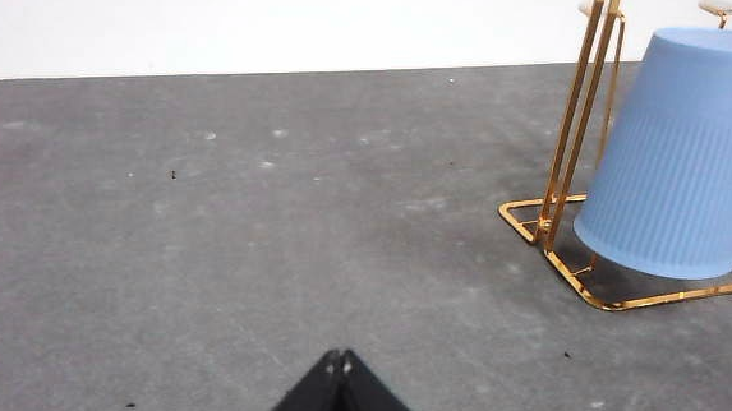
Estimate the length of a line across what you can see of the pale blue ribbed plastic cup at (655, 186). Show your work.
True size ≈ 12.0 cm
Edge pixels: (655, 32), (655, 273)
Apparent size = 273 - 32 = 241 px
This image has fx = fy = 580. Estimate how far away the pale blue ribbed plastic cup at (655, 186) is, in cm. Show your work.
Depth = focal length × true size / apparent size = 580 × 12.0 / 241 = 28.9 cm
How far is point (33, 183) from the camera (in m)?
0.470
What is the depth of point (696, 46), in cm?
26.1
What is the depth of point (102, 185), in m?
0.468
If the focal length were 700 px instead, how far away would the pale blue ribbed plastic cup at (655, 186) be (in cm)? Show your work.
Depth = focal length × true size / apparent size = 700 × 12.0 / 241 = 34.9 cm
